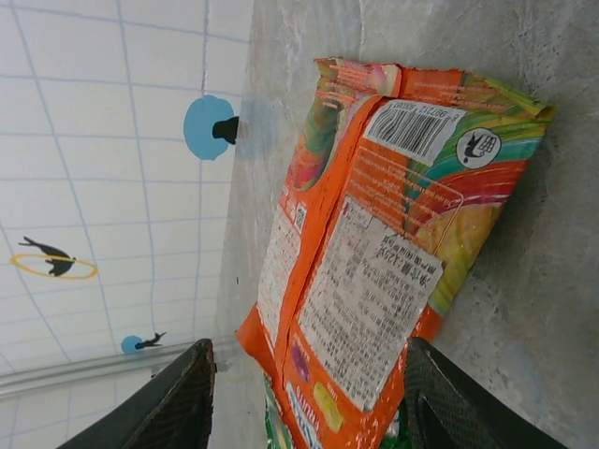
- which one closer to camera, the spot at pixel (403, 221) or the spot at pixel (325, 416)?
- the spot at pixel (403, 221)
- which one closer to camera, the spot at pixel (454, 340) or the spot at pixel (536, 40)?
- the spot at pixel (536, 40)
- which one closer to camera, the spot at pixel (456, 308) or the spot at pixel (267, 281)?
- the spot at pixel (456, 308)
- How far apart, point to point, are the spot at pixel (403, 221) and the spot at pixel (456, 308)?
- 3.8 cm
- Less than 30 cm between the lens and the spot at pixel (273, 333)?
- yes
